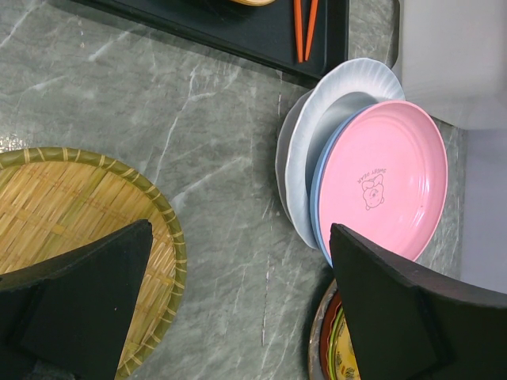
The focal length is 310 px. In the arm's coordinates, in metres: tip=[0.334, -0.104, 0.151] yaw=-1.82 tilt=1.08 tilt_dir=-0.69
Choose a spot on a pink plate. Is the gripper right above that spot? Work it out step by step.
Pink plate: at (388, 182)
Going straight down, the gripper lands at: (142, 217)
Gap right in the picture ≈ 0.259 m
Gap up in the picture ≈ 0.040 m
Picture right, in the arm's axes = (cos(yaw), sin(yaw)) = (cos(-1.82), sin(-1.82)) = (-0.247, -0.969)
Picture up, in the arm's axes = (-sin(yaw), cos(yaw)) = (0.969, -0.247)
Move = gap right × picture right + gap up × picture up = 0.259 × (-0.247, -0.969) + 0.040 × (0.969, -0.247) = (-0.025, -0.261) m
Target = tip + move = (0.334, -0.104) + (-0.025, -0.261) = (0.309, -0.365) m
Distance to move = √((-0.025)² + (-0.261)²) = 0.262 m
Lined up (within 0.02 m)? 0.262 ≥ 0.02, so no
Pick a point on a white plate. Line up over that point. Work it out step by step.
White plate: at (341, 95)
Going straight down, the gripper lands at: (142, 217)
Gap right in the picture ≈ 0.160 m
Gap up in the picture ≈ 0.118 m
Picture right, in the arm's axes = (cos(yaw), sin(yaw)) = (cos(-1.82), sin(-1.82)) = (-0.247, -0.969)
Picture up, in the arm's axes = (-sin(yaw), cos(yaw)) = (0.969, -0.247)
Move = gap right × picture right + gap up × picture up = 0.160 × (-0.247, -0.969) + 0.118 × (0.969, -0.247) = (0.075, -0.184) m
Target = tip + move = (0.334, -0.104) + (0.075, -0.184) = (0.409, -0.288) m
Distance to move = √(0.075² + (-0.184)²) = 0.199 m
Lined up already (within 0.02 m)? 0.199 ≥ 0.02, so no
